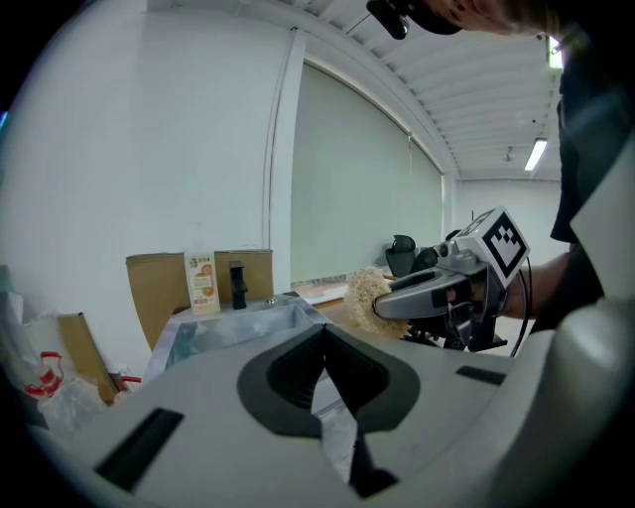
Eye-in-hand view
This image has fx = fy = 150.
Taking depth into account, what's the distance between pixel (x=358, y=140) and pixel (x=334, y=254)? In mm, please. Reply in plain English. A string stretched from pixel (x=358, y=140) to pixel (x=334, y=254) would measure 1075 mm.
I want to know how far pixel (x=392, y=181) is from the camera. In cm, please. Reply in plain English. The z-distance from the camera to pixel (x=392, y=181) is 151.2 cm.
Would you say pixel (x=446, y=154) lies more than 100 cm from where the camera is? Yes
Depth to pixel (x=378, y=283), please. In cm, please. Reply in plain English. The estimated depth of pixel (x=378, y=283) from the camera is 16.4 cm.
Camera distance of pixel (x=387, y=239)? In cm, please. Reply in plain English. Pixel (x=387, y=239) has a depth from the camera of 153.4 cm.
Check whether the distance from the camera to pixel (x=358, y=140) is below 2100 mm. Yes
